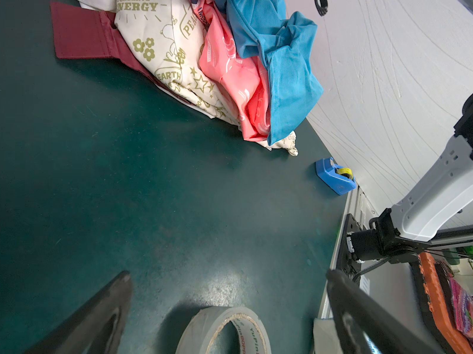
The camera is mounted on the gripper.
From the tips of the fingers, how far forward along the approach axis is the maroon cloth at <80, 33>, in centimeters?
25.4 cm
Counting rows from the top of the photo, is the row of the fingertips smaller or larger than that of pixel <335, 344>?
smaller
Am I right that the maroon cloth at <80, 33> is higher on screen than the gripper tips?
yes
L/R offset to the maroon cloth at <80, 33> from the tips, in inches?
left by 7.7 in
